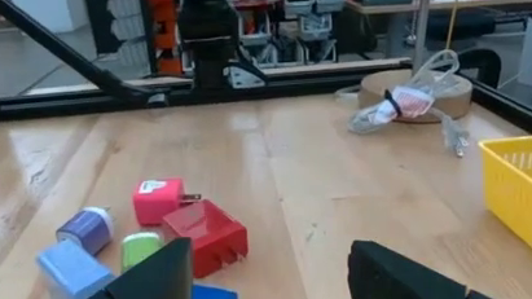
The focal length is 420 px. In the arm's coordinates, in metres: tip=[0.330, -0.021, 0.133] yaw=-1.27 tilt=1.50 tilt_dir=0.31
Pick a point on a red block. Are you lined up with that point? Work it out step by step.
Red block: pixel (207, 234)
Where the gripper would land if it went straight down: below the picture
Error right in the picture ≈ -0.034 m
Error up in the picture ≈ 0.172 m
Picture right, in the arm's axes = (cos(yaw), sin(yaw)) = (cos(-1.27), sin(-1.27)) = (0.296, -0.955)
Picture up, in the arm's axes = (-sin(yaw), cos(yaw)) = (0.955, 0.296)
Move = error right · picture right + error up · picture up = -0.034 · (0.296, -0.955) + 0.172 · (0.955, 0.296) = (0.154, 0.083) m
Goal = tip + move = (0.330, -0.021) + (0.154, 0.083) = (0.484, 0.062) m
Distance to move = √(0.154² + 0.083²) = 0.175 m
Lined up (within 0.02 m)? 0.175 ≥ 0.02, so no
